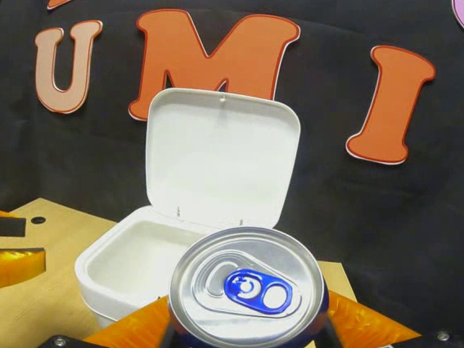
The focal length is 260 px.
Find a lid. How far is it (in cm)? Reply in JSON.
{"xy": [221, 135], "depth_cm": 29.2}
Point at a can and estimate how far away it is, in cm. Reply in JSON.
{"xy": [246, 288], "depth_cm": 9.2}
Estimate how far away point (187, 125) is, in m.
0.291
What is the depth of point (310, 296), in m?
0.091
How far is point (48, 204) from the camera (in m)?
0.714
